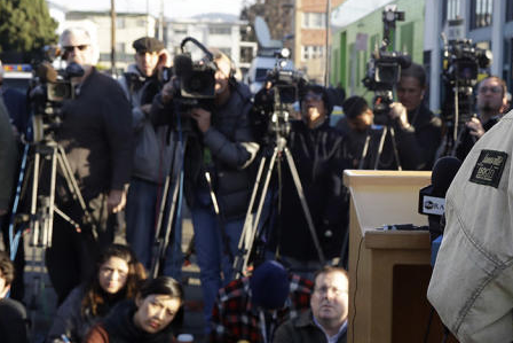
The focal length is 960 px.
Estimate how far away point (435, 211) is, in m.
2.088
